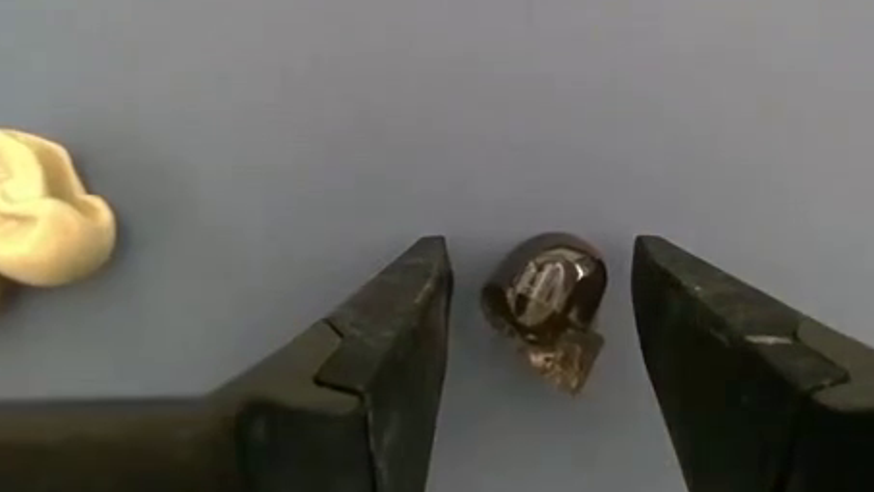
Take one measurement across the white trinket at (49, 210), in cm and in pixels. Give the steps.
Real size ≈ 2.1 cm
Opposite edges: (45, 287), (53, 142)
Size in pixels = √((53 - 45)² + (287 - 142)²) = 145 px
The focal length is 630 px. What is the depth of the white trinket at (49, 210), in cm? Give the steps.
Depth = focal length × real size / size in pixels = 630 × 2.1 / 145 = 9.1 cm
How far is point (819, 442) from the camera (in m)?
0.057
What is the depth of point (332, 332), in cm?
7.1
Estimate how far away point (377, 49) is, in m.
0.108
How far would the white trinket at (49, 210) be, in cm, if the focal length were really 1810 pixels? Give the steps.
Depth = focal length × real size / size in pixels = 1810 × 2.1 / 145 = 26.2 cm
